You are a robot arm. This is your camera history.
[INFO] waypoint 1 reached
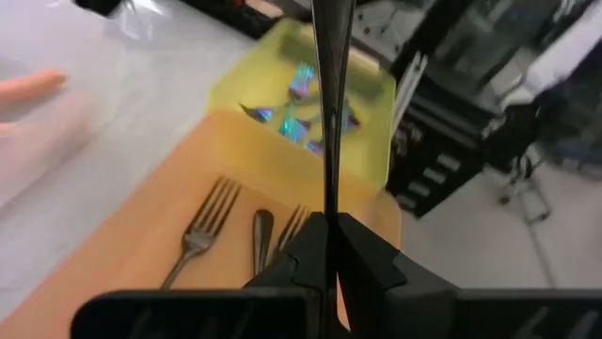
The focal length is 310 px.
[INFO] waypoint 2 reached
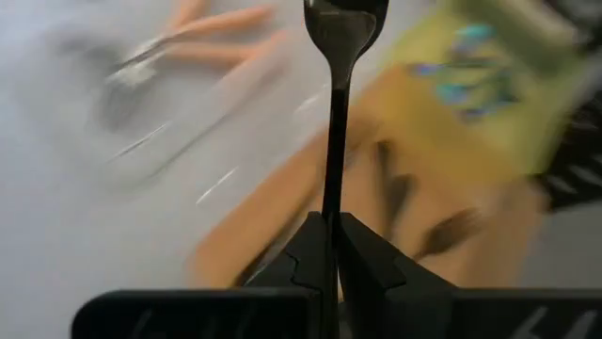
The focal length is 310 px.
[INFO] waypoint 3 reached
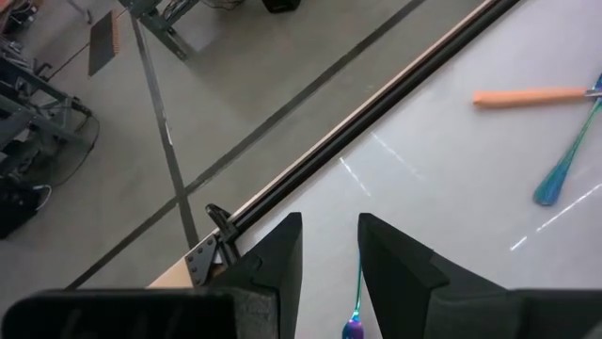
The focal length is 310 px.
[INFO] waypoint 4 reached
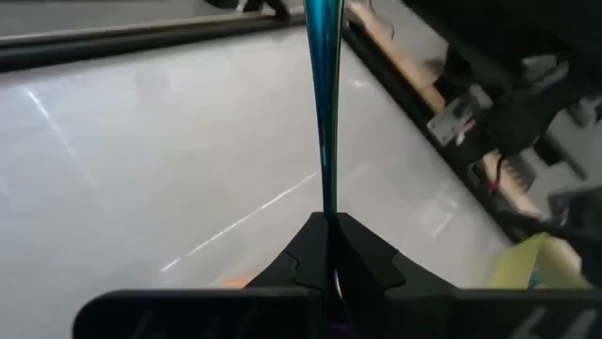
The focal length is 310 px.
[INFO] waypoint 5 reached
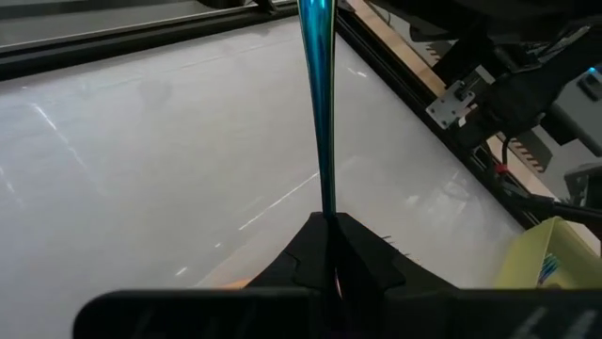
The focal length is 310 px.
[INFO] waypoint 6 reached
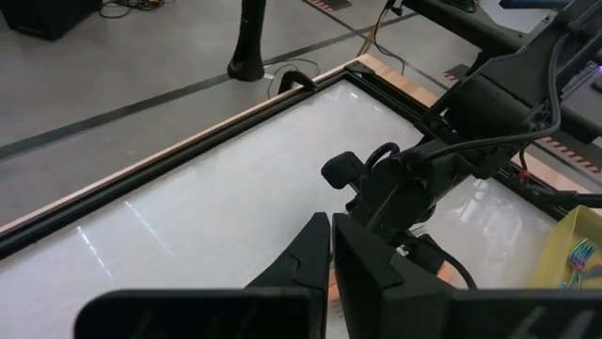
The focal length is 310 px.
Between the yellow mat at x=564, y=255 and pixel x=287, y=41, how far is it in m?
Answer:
A straight line from pixel x=287, y=41 to the yellow mat at x=564, y=255 would be 2.658 m long.
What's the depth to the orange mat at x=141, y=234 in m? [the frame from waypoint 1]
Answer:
The distance from the camera to the orange mat at x=141, y=234 comes out to 0.230 m.
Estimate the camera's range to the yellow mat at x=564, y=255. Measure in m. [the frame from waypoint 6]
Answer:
The range from the camera to the yellow mat at x=564, y=255 is 0.466 m.
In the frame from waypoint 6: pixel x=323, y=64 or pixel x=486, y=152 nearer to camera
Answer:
Comparing how far pixel x=323, y=64 and pixel x=486, y=152 are from the camera, the nearer is pixel x=486, y=152.
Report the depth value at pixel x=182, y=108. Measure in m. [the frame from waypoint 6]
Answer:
The distance from the camera to pixel x=182, y=108 comes out to 1.807 m.
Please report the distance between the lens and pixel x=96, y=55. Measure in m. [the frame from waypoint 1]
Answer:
Seen from the camera, pixel x=96, y=55 lies at a depth of 0.331 m.
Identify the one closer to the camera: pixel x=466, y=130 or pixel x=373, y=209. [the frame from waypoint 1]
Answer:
Pixel x=466, y=130 and pixel x=373, y=209 differ in depth, and the closer of them is pixel x=373, y=209.
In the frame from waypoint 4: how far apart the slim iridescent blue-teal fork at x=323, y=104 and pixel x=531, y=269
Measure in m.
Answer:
distance from the slim iridescent blue-teal fork at x=323, y=104 to pixel x=531, y=269 is roughly 0.487 m
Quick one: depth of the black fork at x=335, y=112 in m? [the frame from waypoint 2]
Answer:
The estimated depth of the black fork at x=335, y=112 from the camera is 0.094 m.
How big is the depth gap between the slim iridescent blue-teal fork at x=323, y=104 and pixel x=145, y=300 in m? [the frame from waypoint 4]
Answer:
The camera's distance to the slim iridescent blue-teal fork at x=323, y=104 is greater than its distance to pixel x=145, y=300 by 0.052 m.
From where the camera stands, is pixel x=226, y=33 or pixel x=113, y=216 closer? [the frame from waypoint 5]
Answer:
Between pixel x=226, y=33 and pixel x=113, y=216, the one more in the foreground is pixel x=113, y=216.
